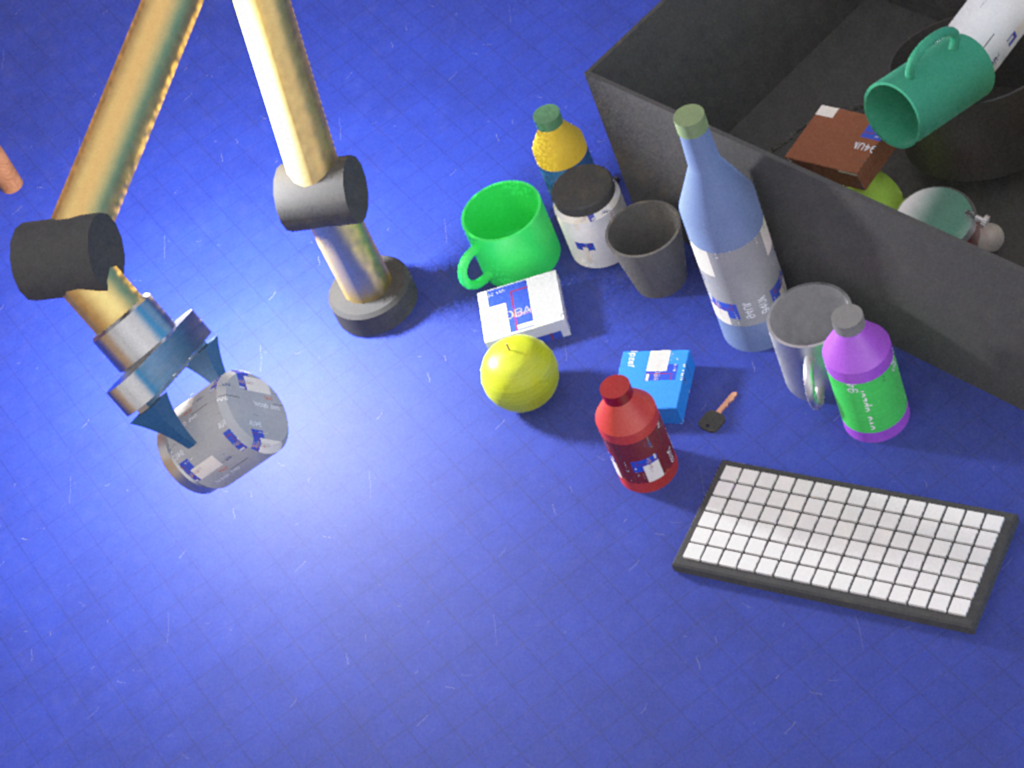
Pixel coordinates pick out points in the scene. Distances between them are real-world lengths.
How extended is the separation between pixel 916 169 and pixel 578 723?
0.728 metres

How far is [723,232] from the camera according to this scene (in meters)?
2.341

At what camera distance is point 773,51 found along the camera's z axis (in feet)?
8.800

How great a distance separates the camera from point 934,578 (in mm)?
2207

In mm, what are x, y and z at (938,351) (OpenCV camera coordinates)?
(415, -32, 2360)

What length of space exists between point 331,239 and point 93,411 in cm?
36.1

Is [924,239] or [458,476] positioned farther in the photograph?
[458,476]

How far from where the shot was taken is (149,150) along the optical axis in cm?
297.6

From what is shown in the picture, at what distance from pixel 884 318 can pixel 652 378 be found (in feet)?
0.790

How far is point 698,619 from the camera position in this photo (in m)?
2.277

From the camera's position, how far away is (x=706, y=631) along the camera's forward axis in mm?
2265

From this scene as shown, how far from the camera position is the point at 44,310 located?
284.1 cm

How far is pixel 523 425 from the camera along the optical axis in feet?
8.203

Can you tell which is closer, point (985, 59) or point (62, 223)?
point (62, 223)

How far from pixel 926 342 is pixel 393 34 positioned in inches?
35.90

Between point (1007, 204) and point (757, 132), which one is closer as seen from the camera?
point (1007, 204)

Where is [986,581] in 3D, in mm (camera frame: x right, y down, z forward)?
(429, 178, 2192)
